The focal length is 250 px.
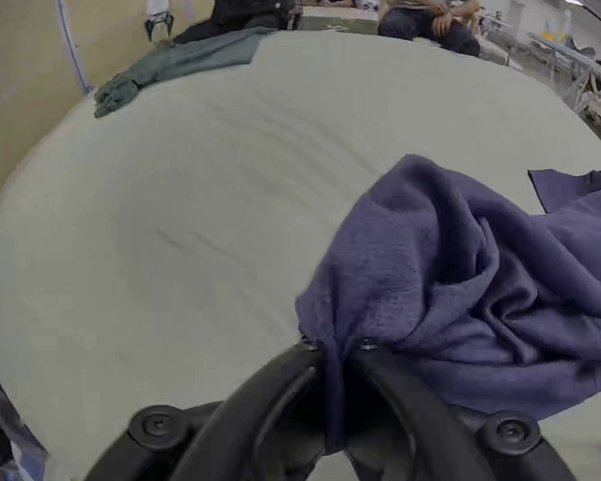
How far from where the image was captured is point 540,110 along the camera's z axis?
365mm

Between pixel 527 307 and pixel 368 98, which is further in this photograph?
pixel 368 98

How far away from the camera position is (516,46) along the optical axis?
166.64 inches

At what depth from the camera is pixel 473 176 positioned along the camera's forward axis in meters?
0.236

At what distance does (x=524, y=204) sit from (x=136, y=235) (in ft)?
1.453

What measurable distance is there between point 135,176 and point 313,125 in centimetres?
25.0

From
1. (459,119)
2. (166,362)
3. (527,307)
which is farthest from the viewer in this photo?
(459,119)

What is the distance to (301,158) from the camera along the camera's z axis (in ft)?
0.873

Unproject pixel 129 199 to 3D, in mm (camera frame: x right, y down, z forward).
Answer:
(-213, -46, 260)

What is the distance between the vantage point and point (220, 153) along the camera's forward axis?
0.930ft

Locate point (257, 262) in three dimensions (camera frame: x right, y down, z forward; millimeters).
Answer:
(-35, 18, 202)

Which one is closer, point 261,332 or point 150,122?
point 261,332

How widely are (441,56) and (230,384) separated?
0.917 m

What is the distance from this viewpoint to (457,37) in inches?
29.75

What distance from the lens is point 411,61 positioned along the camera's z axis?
1.554 ft

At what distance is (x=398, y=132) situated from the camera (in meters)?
0.285

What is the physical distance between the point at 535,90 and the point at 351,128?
2.693 ft

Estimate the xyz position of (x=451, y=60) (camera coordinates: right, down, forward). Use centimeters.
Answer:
(44.9, -56.1, 52.4)

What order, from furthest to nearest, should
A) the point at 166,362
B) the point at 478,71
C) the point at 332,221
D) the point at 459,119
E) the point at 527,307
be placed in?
the point at 478,71, the point at 459,119, the point at 332,221, the point at 166,362, the point at 527,307

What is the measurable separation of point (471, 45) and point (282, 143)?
4.103 feet

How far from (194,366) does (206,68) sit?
634 millimetres

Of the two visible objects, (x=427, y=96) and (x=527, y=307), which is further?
(x=427, y=96)

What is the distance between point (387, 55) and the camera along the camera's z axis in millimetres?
493
